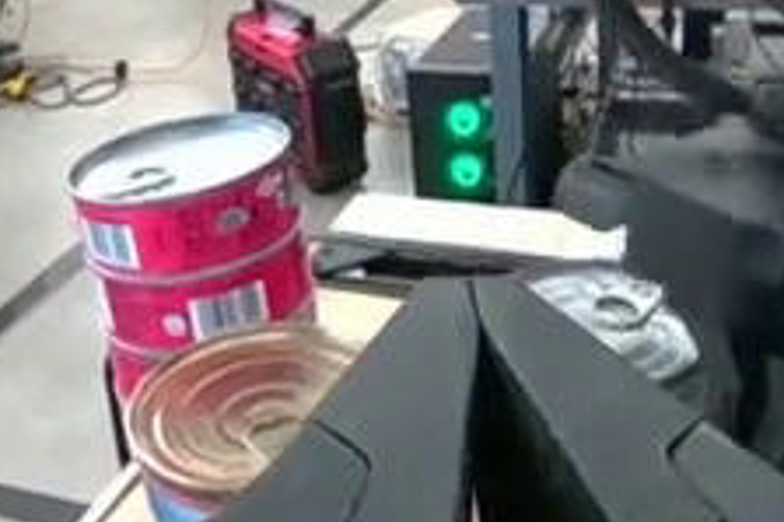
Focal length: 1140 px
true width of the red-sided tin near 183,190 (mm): 79
